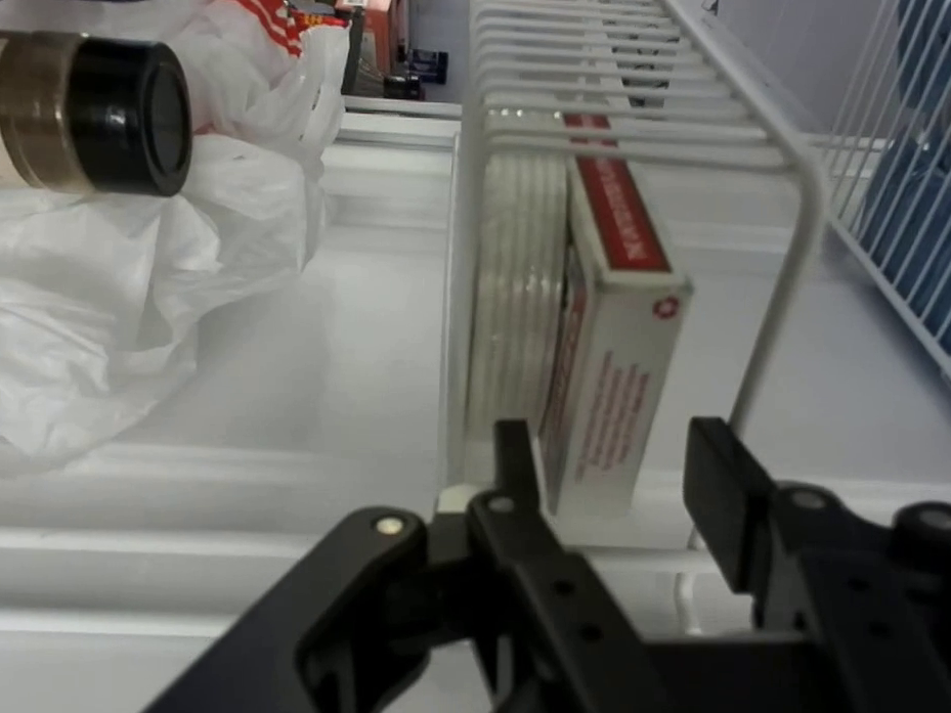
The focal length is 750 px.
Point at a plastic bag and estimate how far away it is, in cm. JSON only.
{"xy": [33, 293], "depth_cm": 20.1}
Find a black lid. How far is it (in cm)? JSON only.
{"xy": [128, 95], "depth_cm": 20.3}
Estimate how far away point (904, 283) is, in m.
0.329
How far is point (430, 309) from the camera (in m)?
0.314
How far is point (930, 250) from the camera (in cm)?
31.2
